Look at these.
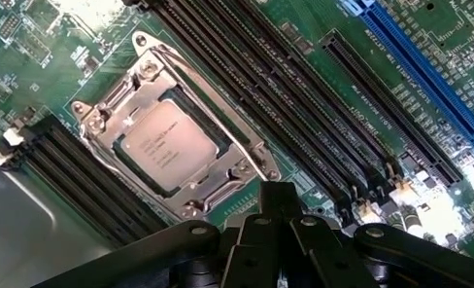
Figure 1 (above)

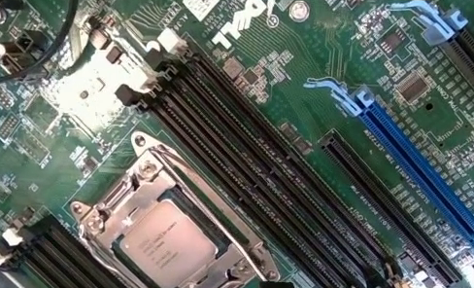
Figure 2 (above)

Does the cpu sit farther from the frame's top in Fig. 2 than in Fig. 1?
Yes
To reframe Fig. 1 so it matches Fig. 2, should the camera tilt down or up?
Up
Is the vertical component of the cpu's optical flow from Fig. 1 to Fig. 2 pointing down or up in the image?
Down
